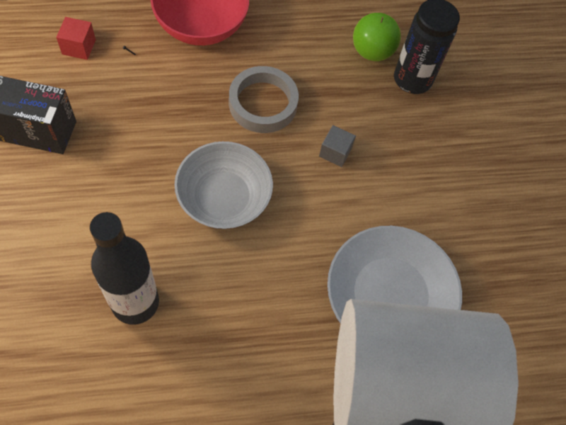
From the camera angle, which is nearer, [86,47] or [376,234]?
[376,234]

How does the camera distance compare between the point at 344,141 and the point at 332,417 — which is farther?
the point at 344,141

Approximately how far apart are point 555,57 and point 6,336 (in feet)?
2.93

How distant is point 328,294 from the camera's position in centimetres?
85.7

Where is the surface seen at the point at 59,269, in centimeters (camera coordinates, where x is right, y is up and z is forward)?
(-28.4, -7.2, 87.0)

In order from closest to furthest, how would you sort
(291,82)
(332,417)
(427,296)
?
(332,417) < (427,296) < (291,82)

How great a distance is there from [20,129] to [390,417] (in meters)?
0.70

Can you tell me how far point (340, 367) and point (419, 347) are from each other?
64 mm

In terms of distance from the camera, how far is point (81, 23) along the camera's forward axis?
989 mm

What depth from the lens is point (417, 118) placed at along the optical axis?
100.9cm

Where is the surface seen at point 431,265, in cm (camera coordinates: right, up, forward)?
(19.5, -6.9, 89.7)

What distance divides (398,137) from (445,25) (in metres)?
0.17

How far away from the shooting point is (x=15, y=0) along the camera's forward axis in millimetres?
1047

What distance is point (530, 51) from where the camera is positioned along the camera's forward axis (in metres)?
1.08

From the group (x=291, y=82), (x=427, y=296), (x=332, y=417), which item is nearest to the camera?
(x=332, y=417)

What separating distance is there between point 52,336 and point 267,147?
37.8cm

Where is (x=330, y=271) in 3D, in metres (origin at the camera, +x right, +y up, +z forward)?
(0.061, -0.075, 0.870)

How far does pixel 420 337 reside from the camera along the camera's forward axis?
375 mm

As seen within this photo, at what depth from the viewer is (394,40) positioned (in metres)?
1.00

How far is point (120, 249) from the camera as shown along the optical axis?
67.7 cm

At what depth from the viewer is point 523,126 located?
1.02 m

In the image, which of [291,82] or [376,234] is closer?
[376,234]

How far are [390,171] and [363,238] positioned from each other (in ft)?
0.41
